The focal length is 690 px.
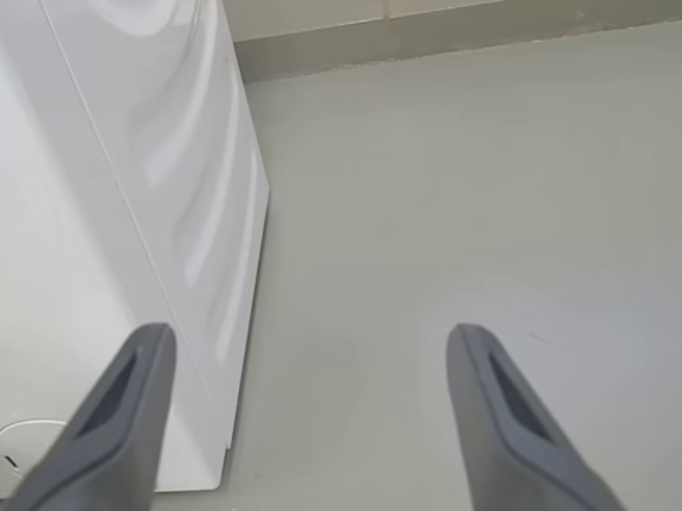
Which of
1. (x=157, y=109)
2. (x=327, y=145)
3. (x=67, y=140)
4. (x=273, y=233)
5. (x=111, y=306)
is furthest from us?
(x=327, y=145)

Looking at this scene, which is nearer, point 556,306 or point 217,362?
point 217,362

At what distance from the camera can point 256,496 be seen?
545 millimetres

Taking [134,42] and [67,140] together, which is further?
[134,42]

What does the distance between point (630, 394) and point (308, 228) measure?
14.66 inches

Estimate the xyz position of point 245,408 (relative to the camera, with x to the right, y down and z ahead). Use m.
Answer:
(-0.085, 0.134, 0.611)

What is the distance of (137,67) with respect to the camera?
433mm

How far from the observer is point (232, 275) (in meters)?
0.628

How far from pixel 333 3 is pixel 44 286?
0.829 m

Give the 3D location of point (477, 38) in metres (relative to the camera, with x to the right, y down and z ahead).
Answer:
(0.202, -0.325, 1.038)

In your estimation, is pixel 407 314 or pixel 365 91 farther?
pixel 365 91

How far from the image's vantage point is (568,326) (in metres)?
0.626

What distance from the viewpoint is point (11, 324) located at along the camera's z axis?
0.403m

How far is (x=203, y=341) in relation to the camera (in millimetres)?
523

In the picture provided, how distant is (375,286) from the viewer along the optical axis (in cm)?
70.3

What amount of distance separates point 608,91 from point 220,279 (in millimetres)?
588

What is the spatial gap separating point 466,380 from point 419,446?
484 millimetres

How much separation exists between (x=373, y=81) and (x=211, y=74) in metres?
0.455

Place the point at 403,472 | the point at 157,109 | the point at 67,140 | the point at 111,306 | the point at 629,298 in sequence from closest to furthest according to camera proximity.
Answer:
the point at 67,140 < the point at 111,306 < the point at 157,109 < the point at 403,472 < the point at 629,298

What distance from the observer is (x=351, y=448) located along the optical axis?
1.853 ft

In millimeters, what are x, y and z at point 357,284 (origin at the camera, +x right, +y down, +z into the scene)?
(16, 28, 707)

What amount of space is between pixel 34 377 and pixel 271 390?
23.2cm

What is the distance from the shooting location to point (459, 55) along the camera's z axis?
1.037 m
